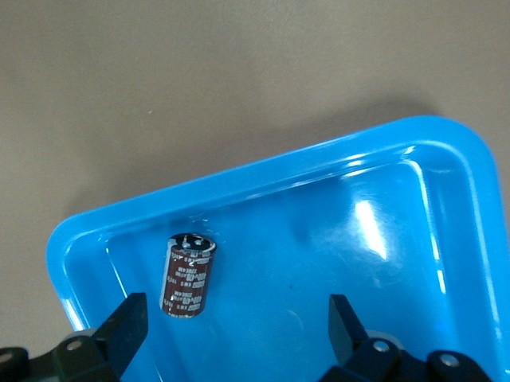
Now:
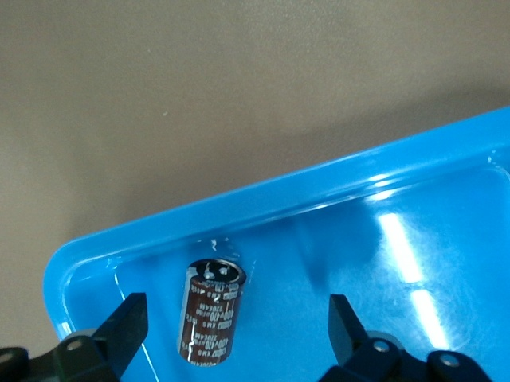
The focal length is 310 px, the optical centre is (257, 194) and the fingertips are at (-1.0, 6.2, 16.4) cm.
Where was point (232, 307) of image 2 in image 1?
[205, 270]
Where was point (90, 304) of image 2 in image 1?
[86, 270]
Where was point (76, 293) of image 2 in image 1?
[74, 261]
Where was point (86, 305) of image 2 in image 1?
[83, 272]
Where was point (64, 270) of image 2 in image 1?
[65, 242]
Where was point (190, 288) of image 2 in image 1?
[171, 255]
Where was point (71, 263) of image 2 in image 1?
[69, 236]
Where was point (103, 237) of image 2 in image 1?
[99, 213]
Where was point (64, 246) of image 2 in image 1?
[65, 221]
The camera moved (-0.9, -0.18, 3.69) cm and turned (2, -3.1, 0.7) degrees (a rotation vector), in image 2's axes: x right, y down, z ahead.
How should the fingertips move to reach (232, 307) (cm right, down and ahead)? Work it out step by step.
Same point in image 1: (205, 270)
Lens distortion: small
With the camera's turn undone = (205, 270) rotated by (-2, 3.1, -0.7) degrees = (223, 281)
Parallax in y = 281 - 307 = -26 px
Pixels from centre = 281 - 194 = 87 px
Depth = (focal length * move down - pixels from centre * move ahead) / parallax = (310 * (-0.18) - 87 * 3.69) / (-26) = (-55.8 - 321.03) / (-26) = -376.83 / (-26) = 14.5 cm
Right of the camera = (x - centre x) * depth / focal length = (232 - 257) * 14.5 / 310 = -1.2 cm
Down from the camera = (y - centre y) * depth / focal length = (307 - 194) * 14.5 / 310 = 5.3 cm
Offset = (right, down, depth) - fingertips = (-1.2, 5.3, 14.5) - (-1.0, 6.2, 16.4) = (-0.2, -0.9, -1.9) cm
Would closing now pinch that exact spot? maybe
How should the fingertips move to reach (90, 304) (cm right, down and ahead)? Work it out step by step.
Same point in image 1: (86, 270)
Lens distortion: small
With the camera's turn undone = (86, 270) rotated by (-2, 3.1, -0.7) degrees = (107, 281)
Parallax in y = 281 - 304 = -23 px
Pixels from centre = 281 - 194 = 87 px
Depth = (focal length * move down - pixels from centre * move ahead) / parallax = (310 * (-0.18) - 87 * 3.69) / (-23) = (-55.8 - 321.03) / (-23) = -376.83 / (-23) = 16.4 cm
Right of the camera = (x - centre x) * depth / focal length = (90 - 257) * 16.4 / 310 = -8.8 cm
Down from the camera = (y - centre y) * depth / focal length = (304 - 194) * 16.4 / 310 = 5.8 cm
Offset = (right, down, depth) - fingertips = (-8.8, 5.8, 16.4) - (-1.0, 6.2, 16.4) = (-7.8, -0.4, 0.0) cm
Would closing now pinch that exact spot? no
